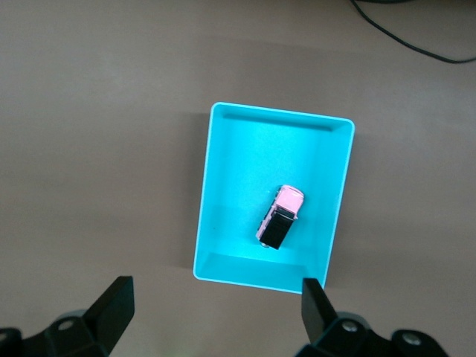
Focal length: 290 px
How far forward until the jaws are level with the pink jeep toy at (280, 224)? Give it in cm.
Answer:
39.1 centimetres
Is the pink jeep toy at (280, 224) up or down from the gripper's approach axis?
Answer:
Down
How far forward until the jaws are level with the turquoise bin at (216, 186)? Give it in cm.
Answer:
43.8 centimetres
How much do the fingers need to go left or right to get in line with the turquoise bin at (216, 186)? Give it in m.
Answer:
Left by 0.034 metres
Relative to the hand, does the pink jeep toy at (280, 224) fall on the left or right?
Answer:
Right
